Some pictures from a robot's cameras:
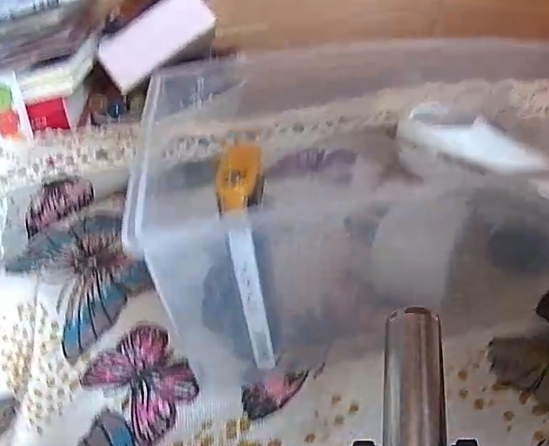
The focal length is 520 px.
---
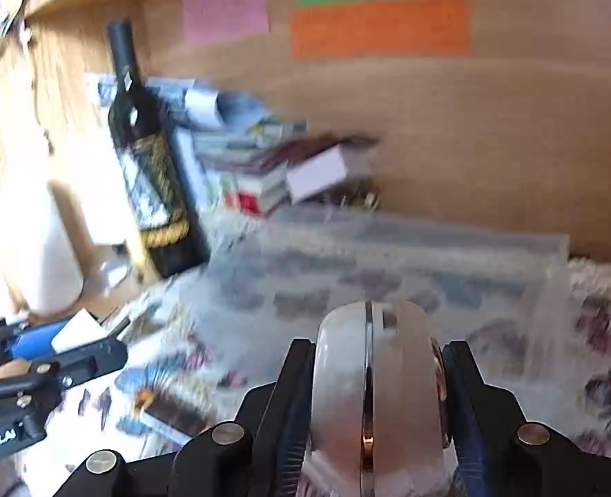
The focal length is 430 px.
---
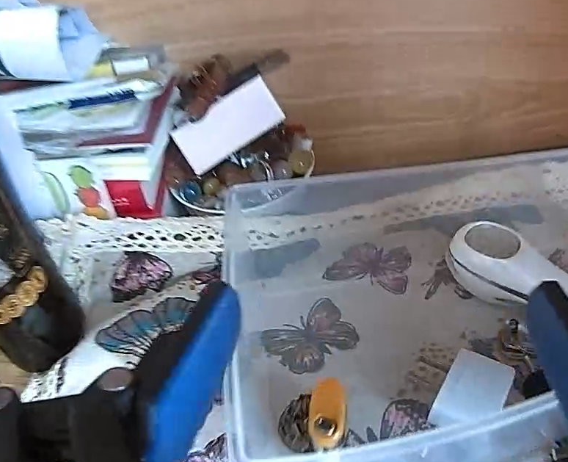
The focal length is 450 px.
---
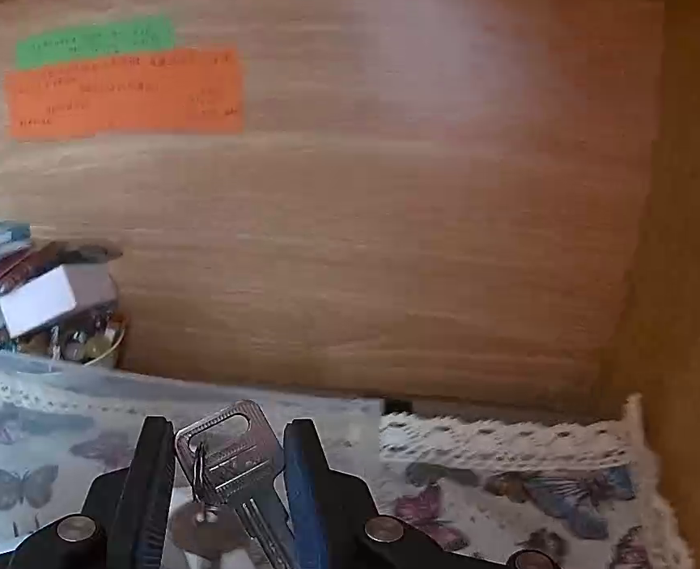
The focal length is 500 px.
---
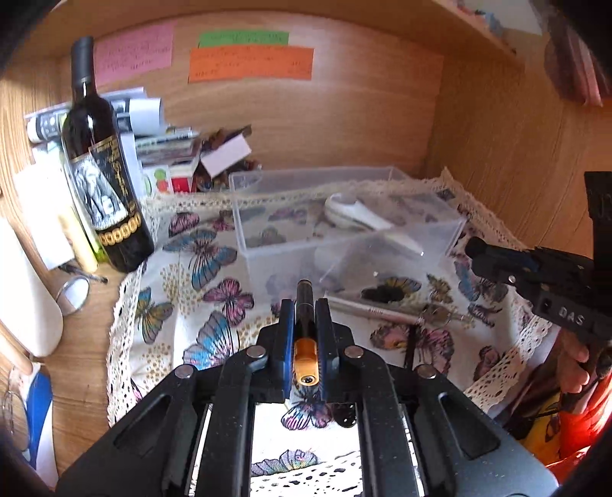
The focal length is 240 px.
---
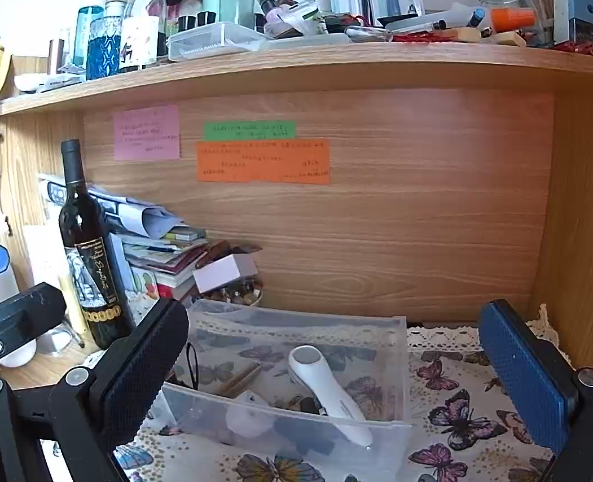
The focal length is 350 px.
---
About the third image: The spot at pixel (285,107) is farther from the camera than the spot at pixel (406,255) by 6.2cm.
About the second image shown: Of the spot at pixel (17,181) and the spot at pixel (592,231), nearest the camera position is the spot at pixel (592,231).
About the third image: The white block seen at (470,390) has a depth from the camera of 17.5cm.
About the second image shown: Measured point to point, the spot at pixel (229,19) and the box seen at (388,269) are 37.1cm apart.
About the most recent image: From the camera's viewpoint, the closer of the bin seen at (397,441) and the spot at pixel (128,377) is the spot at pixel (128,377).
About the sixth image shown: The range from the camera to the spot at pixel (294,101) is 44.3cm.
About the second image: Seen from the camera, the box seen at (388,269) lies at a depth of 41.4cm.
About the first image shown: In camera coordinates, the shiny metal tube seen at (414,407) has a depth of 11.3cm.
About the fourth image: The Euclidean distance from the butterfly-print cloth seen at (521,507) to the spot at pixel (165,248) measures 32.7cm.
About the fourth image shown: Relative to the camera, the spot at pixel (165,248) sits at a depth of 37.9cm.
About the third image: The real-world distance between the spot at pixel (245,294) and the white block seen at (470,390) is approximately 15.2cm.
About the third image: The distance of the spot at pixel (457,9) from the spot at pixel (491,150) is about 14.6cm.
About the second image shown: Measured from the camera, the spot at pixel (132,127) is 39.5cm away.
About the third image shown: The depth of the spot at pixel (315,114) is 36.2cm.
